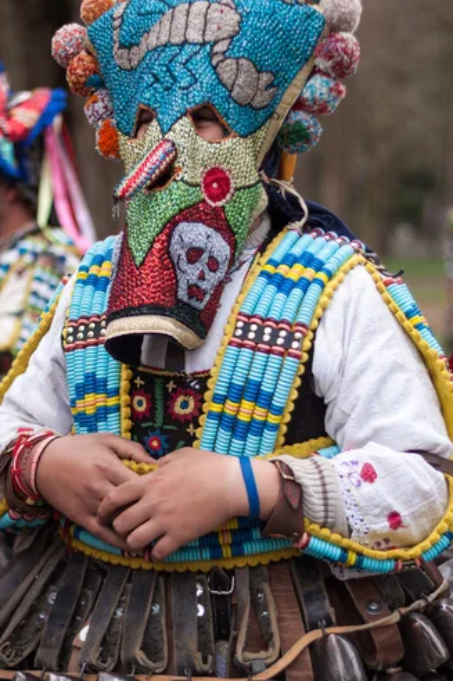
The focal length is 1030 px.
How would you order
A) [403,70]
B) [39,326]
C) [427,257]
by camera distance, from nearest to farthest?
[39,326], [403,70], [427,257]

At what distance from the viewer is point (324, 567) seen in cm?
213

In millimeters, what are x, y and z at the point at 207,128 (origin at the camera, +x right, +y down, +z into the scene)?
(-40, -433, 2102)

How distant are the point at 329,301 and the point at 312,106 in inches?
16.9

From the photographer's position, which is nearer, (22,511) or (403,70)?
(22,511)

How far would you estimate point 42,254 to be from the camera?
14.8ft

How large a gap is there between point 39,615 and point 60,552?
0.14 metres

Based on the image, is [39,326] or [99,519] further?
[39,326]

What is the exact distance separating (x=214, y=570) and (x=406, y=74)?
2734 cm

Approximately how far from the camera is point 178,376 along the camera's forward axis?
7.02 ft

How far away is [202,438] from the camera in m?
2.08

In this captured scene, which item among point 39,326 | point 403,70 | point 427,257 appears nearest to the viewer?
point 39,326

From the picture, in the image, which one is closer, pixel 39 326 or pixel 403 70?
pixel 39 326

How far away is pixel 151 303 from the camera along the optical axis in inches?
78.5

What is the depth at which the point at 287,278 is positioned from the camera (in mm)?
2152

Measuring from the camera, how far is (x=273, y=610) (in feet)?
6.72

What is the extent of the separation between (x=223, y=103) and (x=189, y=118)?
0.26 ft

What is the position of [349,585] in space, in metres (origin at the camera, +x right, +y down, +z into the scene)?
(0.25, 0.50, 2.12)

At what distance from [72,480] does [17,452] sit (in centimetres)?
17

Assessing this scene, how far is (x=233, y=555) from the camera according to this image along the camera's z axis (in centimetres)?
208

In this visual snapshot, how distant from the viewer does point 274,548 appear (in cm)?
209

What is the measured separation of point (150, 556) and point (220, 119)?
88 centimetres

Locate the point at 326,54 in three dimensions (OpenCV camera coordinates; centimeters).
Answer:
(21, -61, 220)
